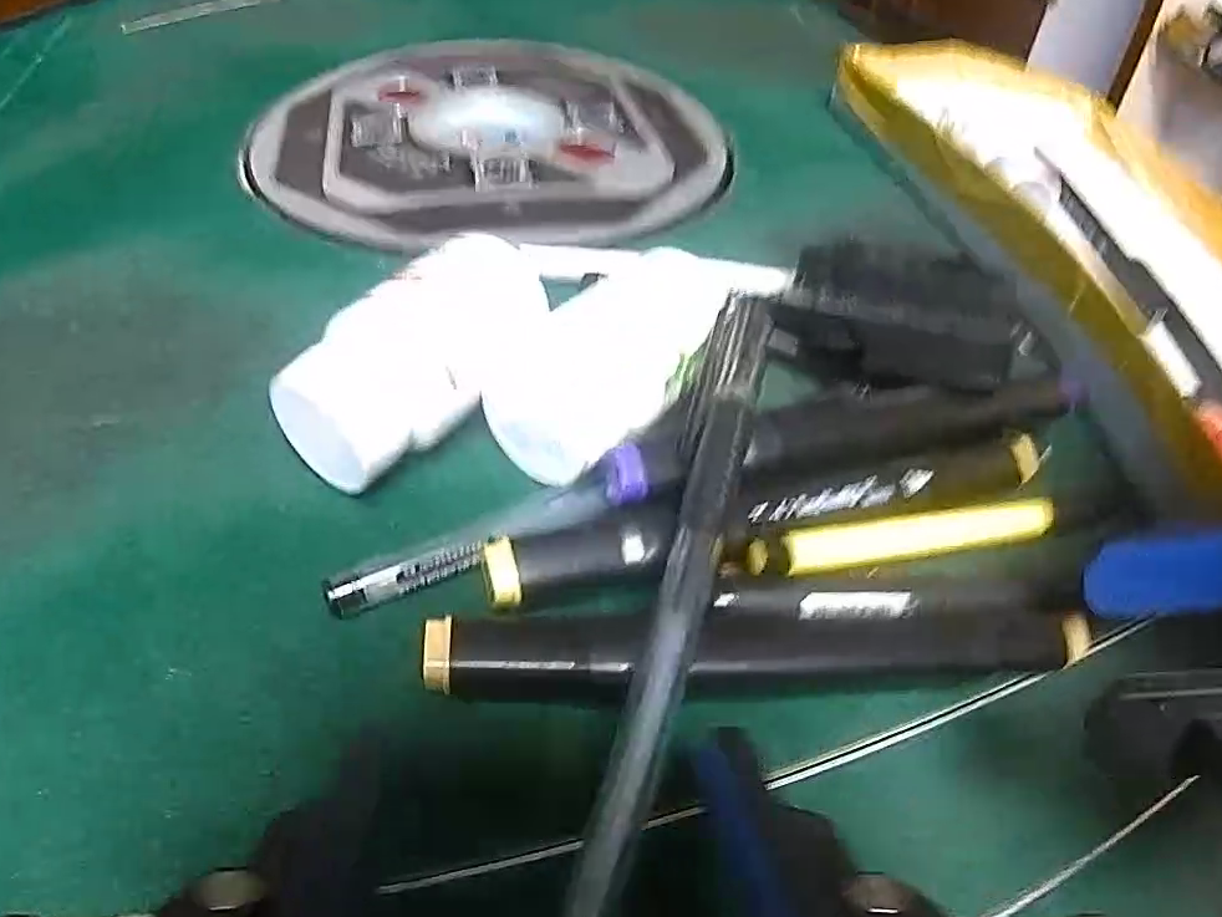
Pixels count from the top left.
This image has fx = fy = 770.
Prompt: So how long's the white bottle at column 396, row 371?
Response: Maybe 6.9 centimeters.

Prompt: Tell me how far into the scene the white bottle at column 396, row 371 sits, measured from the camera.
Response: I'd estimate 15.2 centimeters.

